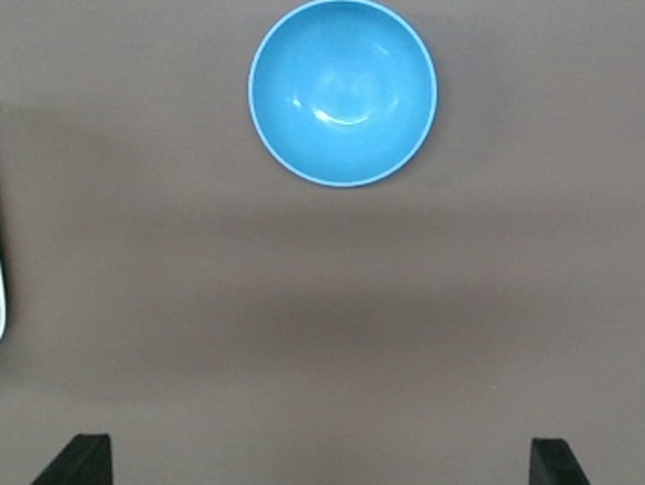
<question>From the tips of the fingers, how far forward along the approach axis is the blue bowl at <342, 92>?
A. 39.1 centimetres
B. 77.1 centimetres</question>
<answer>A.</answer>
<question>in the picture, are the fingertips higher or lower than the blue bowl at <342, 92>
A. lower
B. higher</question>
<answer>A.</answer>
